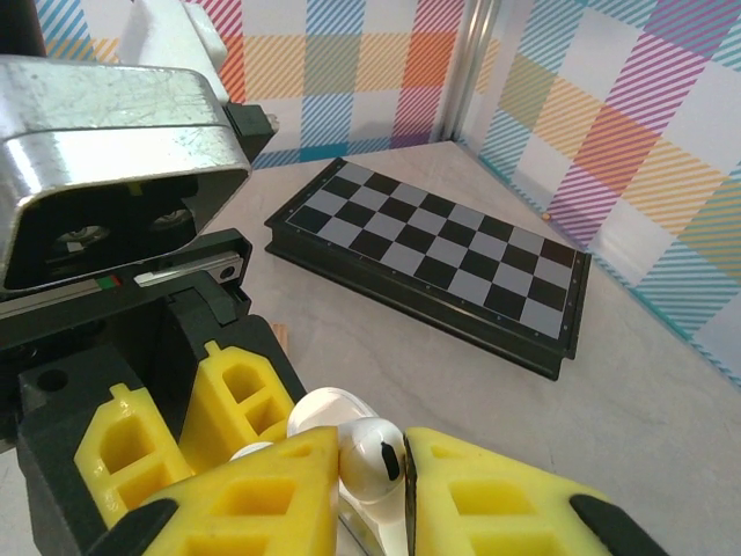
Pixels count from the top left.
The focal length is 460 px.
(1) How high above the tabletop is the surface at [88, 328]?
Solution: About 27.7 centimetres
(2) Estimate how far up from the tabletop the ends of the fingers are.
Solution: About 28.6 centimetres
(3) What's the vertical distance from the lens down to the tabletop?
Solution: About 37.5 centimetres
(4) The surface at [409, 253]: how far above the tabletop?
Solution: About 4.1 centimetres
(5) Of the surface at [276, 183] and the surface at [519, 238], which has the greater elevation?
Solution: The surface at [519, 238]
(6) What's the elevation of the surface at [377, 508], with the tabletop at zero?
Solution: About 27.6 centimetres
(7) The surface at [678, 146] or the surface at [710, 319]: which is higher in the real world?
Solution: The surface at [678, 146]
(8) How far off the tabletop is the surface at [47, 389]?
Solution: About 27.4 centimetres
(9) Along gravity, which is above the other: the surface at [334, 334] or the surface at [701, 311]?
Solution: The surface at [701, 311]
